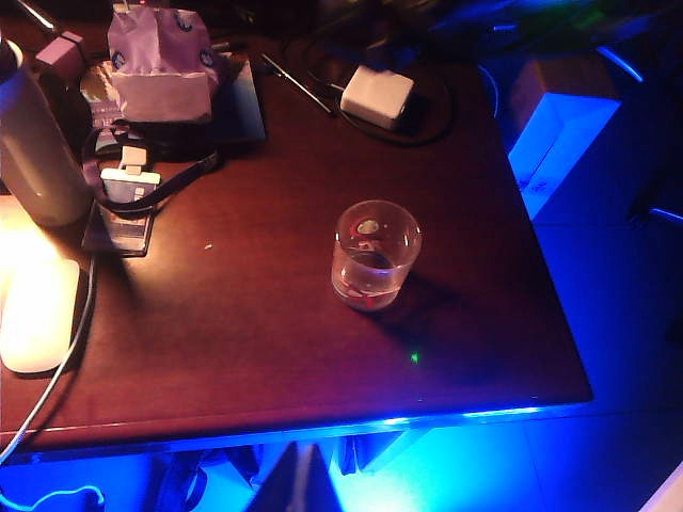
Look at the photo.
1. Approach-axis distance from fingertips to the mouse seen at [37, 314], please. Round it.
30 centimetres
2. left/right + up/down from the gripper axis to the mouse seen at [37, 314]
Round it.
Left 28 centimetres, then down 18 centimetres
